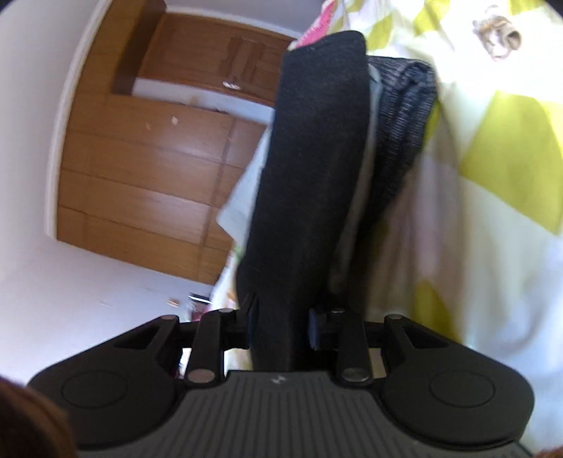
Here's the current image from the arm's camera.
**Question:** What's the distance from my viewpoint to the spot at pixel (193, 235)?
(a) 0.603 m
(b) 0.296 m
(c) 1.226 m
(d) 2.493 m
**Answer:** (d) 2.493 m

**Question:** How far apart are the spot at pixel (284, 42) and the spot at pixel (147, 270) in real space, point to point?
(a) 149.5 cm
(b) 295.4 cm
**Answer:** (b) 295.4 cm

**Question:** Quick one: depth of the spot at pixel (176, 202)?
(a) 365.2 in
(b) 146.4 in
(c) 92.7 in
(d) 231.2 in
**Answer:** (c) 92.7 in

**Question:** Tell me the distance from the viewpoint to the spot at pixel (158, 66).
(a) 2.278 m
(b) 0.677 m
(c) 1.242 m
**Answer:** (a) 2.278 m

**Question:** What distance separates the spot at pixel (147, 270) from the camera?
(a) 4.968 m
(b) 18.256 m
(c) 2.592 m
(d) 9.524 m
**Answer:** (c) 2.592 m

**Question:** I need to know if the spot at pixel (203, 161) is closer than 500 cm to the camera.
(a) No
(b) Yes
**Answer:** (b) Yes

